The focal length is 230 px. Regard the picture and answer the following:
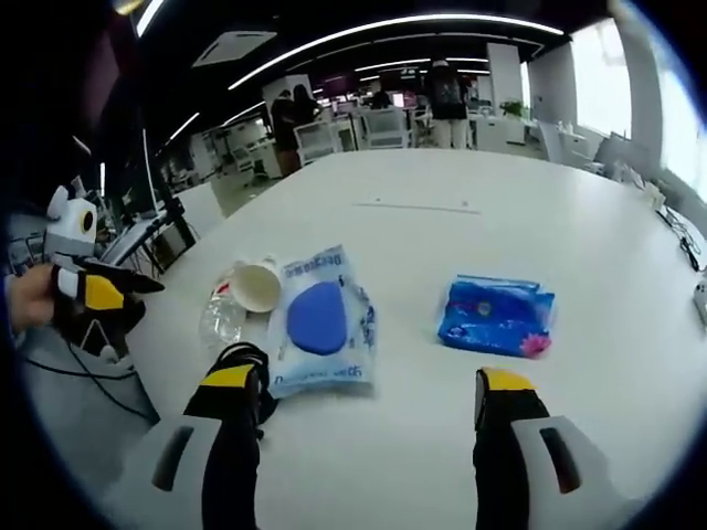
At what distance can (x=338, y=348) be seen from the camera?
24.1 centimetres

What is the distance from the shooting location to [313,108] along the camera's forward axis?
8.789 ft

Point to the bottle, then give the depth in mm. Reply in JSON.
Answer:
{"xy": [221, 320], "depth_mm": 257}

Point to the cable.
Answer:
(252, 359)

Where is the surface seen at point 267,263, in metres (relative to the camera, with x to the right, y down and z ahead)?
(-0.129, -0.008, 0.292)

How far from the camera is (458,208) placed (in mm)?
448

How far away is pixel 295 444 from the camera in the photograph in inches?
6.57

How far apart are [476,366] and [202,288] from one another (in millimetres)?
480

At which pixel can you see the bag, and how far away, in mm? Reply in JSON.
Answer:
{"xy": [323, 373], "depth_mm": 211}

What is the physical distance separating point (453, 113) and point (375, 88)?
1.681m

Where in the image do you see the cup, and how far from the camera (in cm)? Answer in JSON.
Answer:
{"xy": [256, 284], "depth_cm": 28.0}

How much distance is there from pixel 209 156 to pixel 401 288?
605.1 centimetres

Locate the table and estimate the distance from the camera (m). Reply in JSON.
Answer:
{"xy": [464, 232], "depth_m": 0.378}

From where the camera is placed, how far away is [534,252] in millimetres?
307

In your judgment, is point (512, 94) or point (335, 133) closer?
point (335, 133)

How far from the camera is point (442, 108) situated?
1987mm

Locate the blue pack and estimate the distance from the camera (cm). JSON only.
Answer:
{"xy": [498, 316], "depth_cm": 22.7}

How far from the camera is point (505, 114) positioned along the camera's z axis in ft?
7.518

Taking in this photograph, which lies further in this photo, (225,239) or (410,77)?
(410,77)

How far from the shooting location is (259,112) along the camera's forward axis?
167.01 inches

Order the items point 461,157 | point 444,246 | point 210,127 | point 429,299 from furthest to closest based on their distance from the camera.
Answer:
point 210,127
point 461,157
point 444,246
point 429,299

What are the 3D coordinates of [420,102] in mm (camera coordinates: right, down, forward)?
(797, -2413, 2665)

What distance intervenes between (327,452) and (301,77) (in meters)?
6.187
